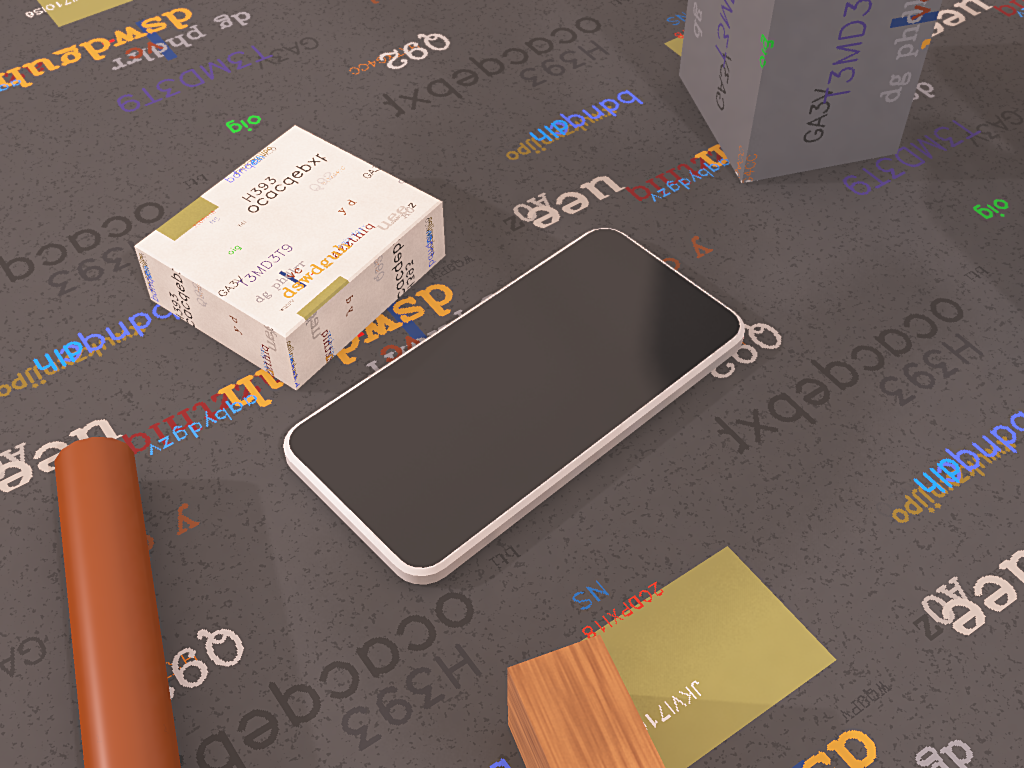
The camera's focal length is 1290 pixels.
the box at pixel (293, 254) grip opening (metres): 0.09
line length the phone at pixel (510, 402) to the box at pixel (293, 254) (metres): 0.09
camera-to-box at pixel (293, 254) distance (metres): 0.45
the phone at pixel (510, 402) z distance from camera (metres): 0.44
